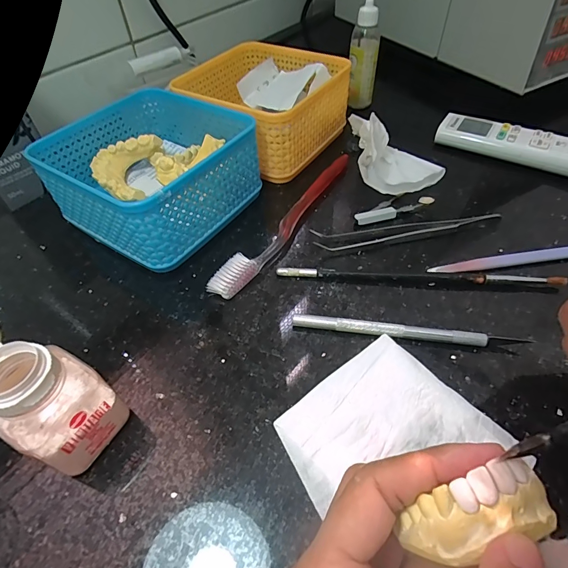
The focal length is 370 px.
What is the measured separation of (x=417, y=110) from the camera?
53.3cm

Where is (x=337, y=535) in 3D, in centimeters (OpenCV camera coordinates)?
(1.7, 8.0, 11.7)

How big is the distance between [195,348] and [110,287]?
0.281ft

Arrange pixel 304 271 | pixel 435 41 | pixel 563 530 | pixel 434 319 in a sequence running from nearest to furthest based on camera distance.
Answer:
pixel 563 530 < pixel 434 319 < pixel 304 271 < pixel 435 41

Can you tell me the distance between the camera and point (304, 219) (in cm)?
30.2

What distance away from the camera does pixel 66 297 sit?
0.259 meters

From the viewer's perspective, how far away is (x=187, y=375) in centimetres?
21.8

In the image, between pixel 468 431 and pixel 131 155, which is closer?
pixel 468 431

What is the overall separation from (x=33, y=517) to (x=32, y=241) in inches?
8.20

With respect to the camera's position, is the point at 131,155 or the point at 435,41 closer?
the point at 131,155

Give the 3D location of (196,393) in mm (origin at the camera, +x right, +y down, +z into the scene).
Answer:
(-50, 62, 210)

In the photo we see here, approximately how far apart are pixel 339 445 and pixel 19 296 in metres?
0.239

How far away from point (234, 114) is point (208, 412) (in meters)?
0.225

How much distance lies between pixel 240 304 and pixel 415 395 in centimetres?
12.2

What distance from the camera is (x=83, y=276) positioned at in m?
0.271

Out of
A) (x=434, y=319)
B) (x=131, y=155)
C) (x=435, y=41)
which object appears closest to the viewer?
(x=434, y=319)

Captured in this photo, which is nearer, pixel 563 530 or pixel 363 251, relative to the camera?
pixel 563 530

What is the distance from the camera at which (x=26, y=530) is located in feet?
0.558

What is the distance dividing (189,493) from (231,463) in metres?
0.023

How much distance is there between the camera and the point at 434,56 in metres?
0.481

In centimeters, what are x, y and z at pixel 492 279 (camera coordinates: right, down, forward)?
(14.0, -0.3, 24.7)

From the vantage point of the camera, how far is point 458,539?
0.370 feet

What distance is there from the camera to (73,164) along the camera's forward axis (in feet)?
0.984
